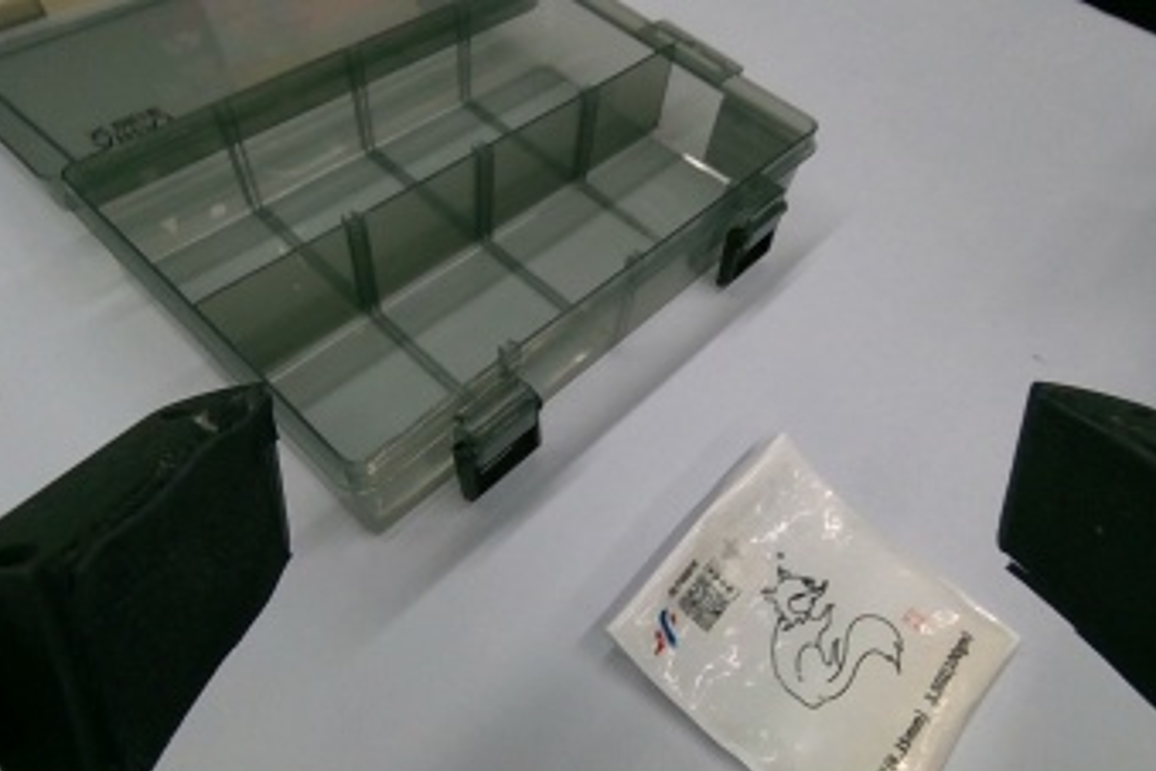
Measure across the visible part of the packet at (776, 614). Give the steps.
Physical span ≈ 8.2 cm
Endpoints: (683, 535), (946, 758)
Span in pixels = √((946 - 683)² + (758 - 535)²) = 345 px
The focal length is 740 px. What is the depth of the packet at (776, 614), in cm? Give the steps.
Distance from the camera = focal length × physical span / span in pixels = 740 × 8.2 / 345 = 17.6 cm
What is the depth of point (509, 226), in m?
0.262
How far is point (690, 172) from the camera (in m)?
0.294
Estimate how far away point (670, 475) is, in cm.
21.7
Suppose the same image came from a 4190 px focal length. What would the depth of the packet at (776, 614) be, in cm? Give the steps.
Distance from the camera = focal length × physical span / span in pixels = 4190 × 8.2 / 345 = 99.6 cm
